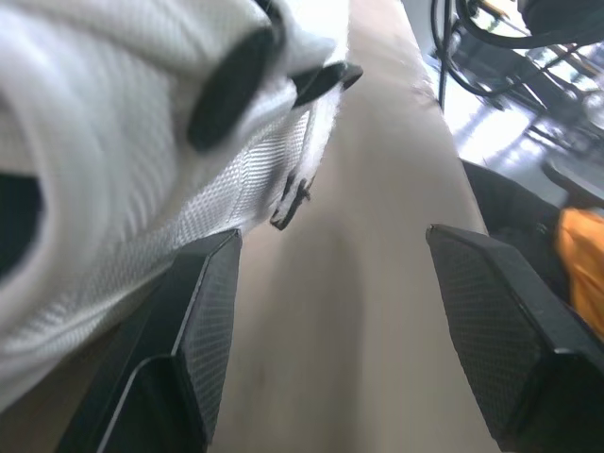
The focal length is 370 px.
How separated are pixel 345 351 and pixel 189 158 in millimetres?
71

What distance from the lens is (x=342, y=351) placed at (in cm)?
10.7

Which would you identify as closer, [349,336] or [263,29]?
[263,29]

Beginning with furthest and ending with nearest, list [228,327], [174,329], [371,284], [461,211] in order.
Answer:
[461,211]
[371,284]
[228,327]
[174,329]

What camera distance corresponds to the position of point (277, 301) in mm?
111

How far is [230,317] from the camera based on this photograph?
0.087 meters

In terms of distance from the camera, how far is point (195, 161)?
6.8 centimetres

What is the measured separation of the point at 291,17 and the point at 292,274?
0.076 metres

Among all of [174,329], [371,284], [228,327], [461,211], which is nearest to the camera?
[174,329]

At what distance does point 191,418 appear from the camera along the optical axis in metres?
0.063

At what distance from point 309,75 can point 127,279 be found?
55 mm

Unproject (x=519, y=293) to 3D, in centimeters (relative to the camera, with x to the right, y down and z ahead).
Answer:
(3.8, 1.2, 6.4)

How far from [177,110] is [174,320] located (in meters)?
0.035

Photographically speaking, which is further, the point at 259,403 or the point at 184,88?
the point at 259,403

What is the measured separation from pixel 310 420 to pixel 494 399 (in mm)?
43

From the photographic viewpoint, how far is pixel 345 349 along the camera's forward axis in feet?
0.353

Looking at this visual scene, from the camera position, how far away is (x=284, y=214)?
12.6cm

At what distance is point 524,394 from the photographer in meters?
0.063

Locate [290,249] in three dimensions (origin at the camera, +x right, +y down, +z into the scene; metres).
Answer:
(-0.004, 0.009, 0.127)

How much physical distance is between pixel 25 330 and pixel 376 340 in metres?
0.087

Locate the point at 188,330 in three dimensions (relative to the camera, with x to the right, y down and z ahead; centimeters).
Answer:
(-1.9, 1.7, 6.1)

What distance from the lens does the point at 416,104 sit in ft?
0.896

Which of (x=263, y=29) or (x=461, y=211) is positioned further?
(x=461, y=211)
